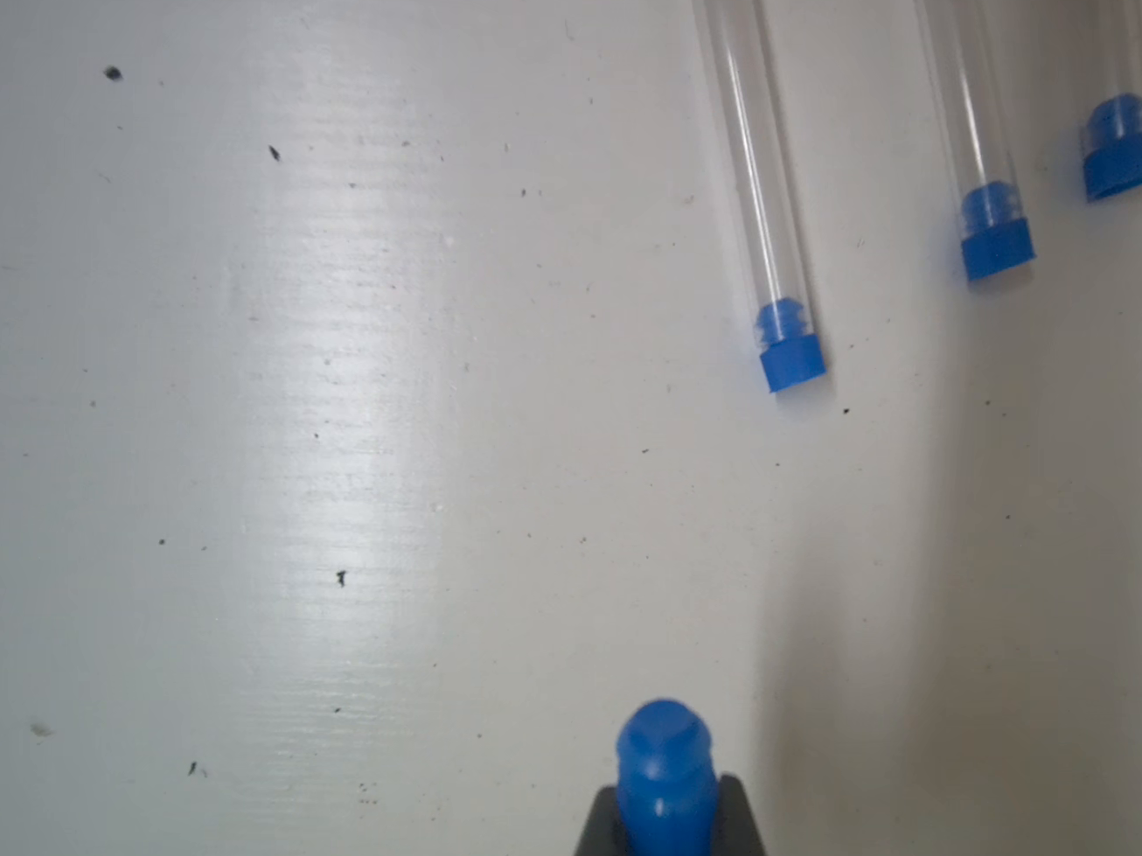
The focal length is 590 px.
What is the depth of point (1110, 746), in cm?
18.6
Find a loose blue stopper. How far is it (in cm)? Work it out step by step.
Position in the image: (663, 800)
Edge pixels: (616, 799), (718, 799)
Size in the image = 718 - 616 = 102 px
Actual size ~ 1.5 cm
Distance = focal length * actual size / size in the image = 590 * 1.5 / 102 = 8.7 cm
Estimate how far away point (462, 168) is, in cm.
15.1
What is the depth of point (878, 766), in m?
0.181
